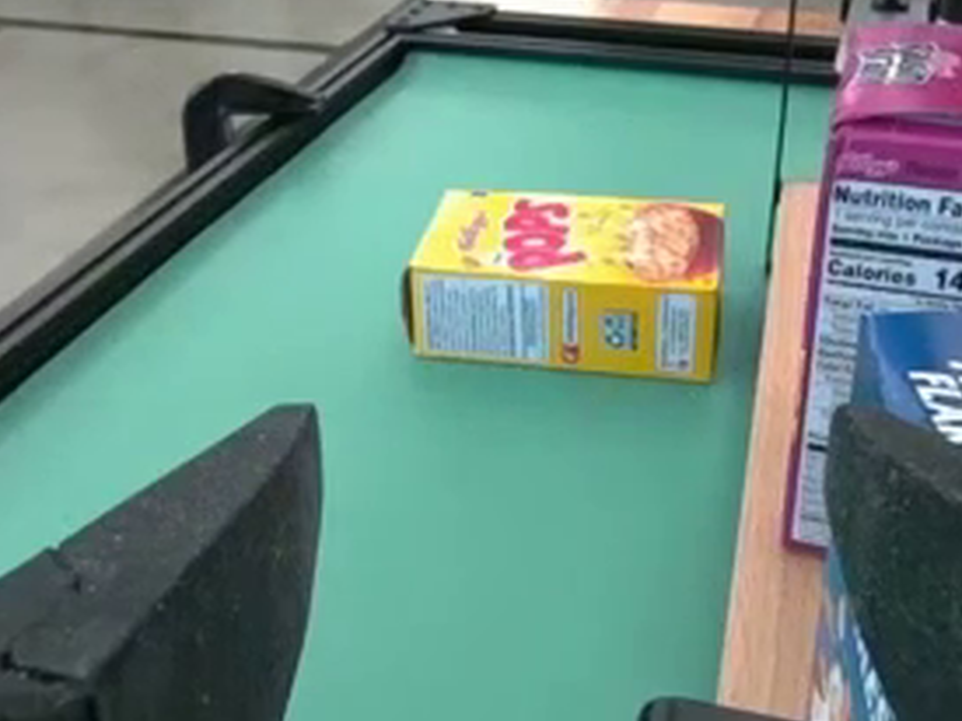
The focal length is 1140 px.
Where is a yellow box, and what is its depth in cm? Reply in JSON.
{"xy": [554, 281], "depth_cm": 43.1}
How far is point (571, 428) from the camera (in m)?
0.419
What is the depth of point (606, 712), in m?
0.314
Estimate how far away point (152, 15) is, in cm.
293.2
